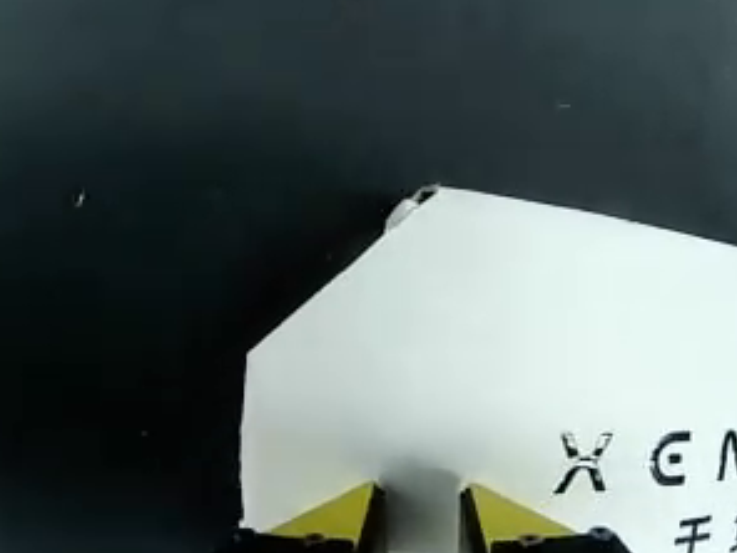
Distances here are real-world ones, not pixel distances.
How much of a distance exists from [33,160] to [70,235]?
0.030 metres

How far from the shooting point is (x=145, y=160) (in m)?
0.146

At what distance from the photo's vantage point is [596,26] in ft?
0.523

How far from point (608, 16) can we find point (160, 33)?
154mm

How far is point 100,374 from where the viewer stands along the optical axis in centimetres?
14.3

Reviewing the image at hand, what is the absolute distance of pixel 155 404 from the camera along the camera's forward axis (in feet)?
0.474

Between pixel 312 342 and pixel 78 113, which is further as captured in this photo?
pixel 78 113

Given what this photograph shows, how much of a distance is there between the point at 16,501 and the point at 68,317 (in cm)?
7.0

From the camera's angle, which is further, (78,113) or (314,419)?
(78,113)

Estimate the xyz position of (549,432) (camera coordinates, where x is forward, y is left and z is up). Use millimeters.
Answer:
(114, -42, -36)

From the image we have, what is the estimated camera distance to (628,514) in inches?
4.51

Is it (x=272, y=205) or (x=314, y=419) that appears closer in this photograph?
(x=314, y=419)

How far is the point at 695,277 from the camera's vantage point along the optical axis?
0.119 m

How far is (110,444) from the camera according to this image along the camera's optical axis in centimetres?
14.3

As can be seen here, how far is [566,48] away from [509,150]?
45 millimetres

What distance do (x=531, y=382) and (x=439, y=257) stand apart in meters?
0.036

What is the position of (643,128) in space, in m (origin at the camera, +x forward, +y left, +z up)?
(0.160, -0.094, 0.053)

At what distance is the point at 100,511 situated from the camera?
0.465ft

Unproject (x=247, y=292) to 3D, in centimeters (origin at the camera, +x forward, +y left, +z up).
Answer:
(14.8, 3.5, -0.4)

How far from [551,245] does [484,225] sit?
0.055 feet

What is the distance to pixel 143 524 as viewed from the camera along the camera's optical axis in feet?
0.469
